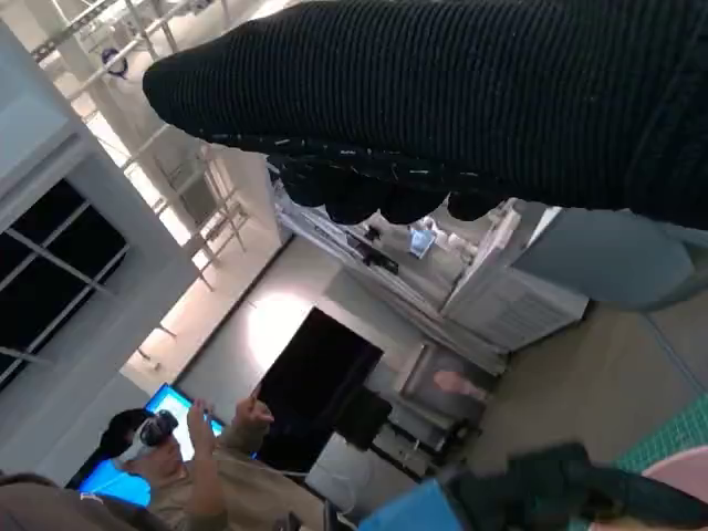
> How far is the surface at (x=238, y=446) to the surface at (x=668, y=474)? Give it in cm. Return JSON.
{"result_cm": 119.7}
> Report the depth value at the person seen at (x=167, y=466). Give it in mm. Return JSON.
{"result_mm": 1212}
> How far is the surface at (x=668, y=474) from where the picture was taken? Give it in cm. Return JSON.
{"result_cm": 33.3}
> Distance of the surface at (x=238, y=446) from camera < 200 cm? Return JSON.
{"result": true}
